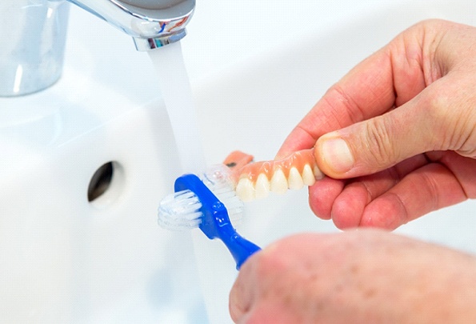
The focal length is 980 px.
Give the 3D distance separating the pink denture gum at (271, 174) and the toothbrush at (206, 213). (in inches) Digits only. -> 1.5
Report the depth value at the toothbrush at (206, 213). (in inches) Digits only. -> 16.8
